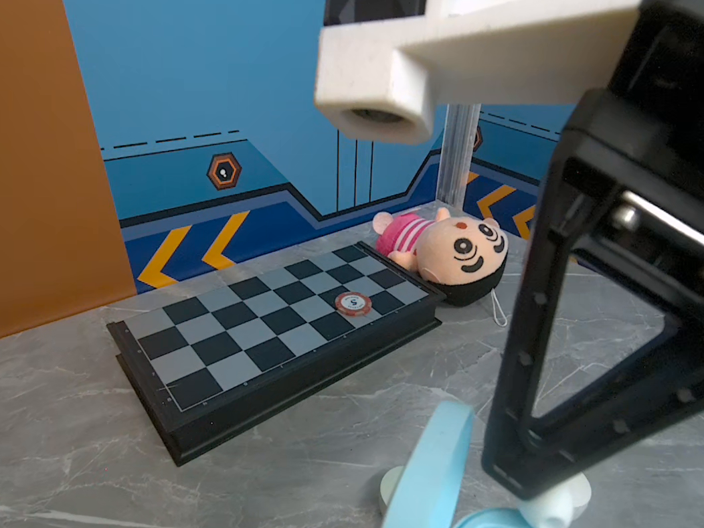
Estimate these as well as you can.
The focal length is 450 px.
**Question:** Horizontal direction for moving the plush doll to the chessboard seen at (221, 357)? (left/right)
**Answer:** Left.

**Question:** Left or right: which way does the chessboard seen at (221, 357) travel to reach the red chip in this shot?
**Answer:** Right.

**Question:** Which way does the chessboard seen at (221, 357) have to go in the picture to reach the plush doll? Up or down?
**Answer:** Up.

